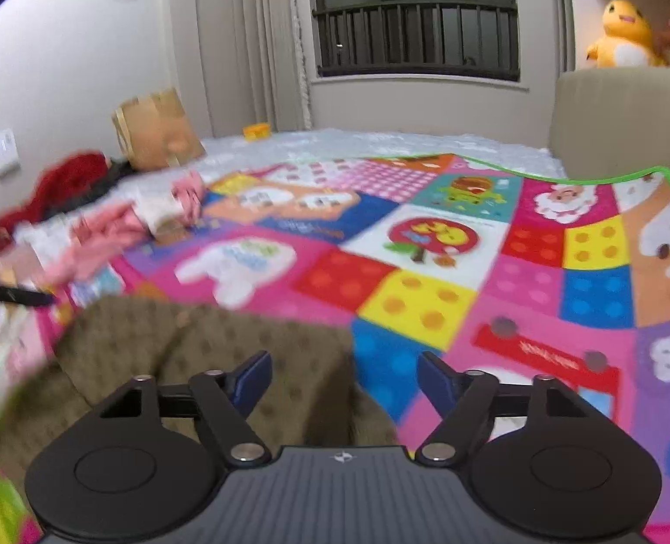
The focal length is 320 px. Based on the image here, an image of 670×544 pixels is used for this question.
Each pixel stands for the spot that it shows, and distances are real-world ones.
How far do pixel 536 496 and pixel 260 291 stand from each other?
1.186 ft

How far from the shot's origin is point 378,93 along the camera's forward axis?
6.483 feet

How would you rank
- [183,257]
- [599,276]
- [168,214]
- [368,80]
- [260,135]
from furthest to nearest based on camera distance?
[368,80], [260,135], [168,214], [183,257], [599,276]

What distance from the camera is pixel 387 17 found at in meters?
1.715

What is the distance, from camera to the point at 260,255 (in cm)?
42.7

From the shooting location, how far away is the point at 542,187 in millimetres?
509

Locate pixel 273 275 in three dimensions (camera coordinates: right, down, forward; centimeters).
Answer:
(-7.6, 0.4, 39.5)

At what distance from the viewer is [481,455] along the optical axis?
0.049 m

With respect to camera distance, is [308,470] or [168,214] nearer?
[308,470]

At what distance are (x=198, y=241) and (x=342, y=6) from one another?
7.383 ft

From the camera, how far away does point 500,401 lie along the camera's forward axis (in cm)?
8.3

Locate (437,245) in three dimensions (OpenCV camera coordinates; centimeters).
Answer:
(14.0, -3.6, 42.9)

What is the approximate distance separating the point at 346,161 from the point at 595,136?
2.093 feet

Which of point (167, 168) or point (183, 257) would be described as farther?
point (167, 168)

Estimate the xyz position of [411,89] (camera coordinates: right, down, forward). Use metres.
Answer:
(0.495, -1.213, 1.868)

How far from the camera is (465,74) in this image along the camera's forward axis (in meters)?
1.714

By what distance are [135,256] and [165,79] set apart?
1.740 metres

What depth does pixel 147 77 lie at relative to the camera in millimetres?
1441

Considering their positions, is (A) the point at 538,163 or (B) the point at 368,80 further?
(B) the point at 368,80

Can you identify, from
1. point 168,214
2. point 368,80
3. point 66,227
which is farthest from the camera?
point 368,80

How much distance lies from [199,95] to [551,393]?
2.338 meters

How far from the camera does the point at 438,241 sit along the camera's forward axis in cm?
43.8

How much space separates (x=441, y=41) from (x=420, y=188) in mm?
1836
